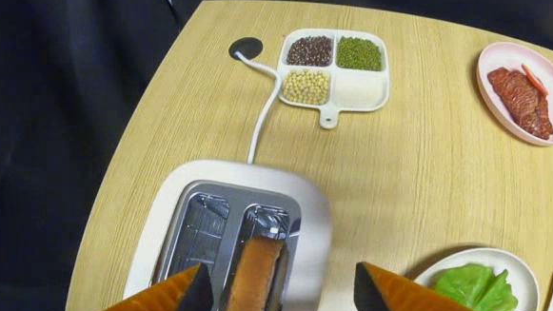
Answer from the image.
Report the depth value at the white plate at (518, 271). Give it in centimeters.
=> 25.7
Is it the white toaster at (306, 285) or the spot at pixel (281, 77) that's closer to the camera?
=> white toaster at (306, 285)
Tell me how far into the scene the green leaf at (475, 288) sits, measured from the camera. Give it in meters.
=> 0.261
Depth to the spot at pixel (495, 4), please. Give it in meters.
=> 0.439
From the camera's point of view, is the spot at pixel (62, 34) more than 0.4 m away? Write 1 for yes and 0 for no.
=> 1
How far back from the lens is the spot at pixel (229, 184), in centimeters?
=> 20.6
